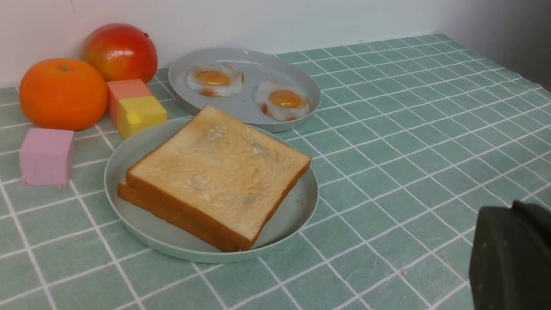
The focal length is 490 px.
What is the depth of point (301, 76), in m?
0.68
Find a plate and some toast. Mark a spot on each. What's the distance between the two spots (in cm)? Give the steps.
Plate: at (263, 67), depth ≈ 69.5 cm
Toast: at (214, 180), depth ≈ 41.5 cm
Difference across the image ≈ 12.4 cm
Depth difference = 69.5 − 41.5 = 28.0 cm
Distance = √(difference across the image² + depth difference²) = √(12.4² + 28.0²) = 30.6 cm
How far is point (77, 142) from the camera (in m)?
0.48
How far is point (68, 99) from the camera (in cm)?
46.4
